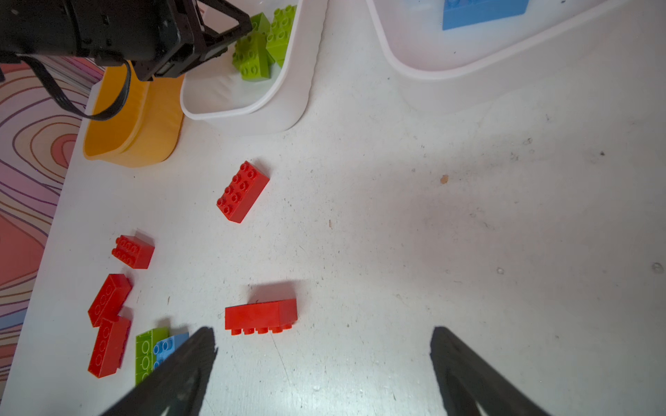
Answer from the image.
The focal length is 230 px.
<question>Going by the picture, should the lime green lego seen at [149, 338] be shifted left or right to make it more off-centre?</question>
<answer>Left</answer>
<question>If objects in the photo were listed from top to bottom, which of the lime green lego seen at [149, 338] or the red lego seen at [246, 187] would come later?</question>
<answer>The lime green lego</answer>
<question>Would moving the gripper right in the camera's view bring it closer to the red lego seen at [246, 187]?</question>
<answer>No</answer>
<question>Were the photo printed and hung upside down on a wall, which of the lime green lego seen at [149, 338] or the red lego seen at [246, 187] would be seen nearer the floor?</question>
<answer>The red lego</answer>
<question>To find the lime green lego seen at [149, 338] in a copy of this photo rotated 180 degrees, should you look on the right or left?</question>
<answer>Right</answer>
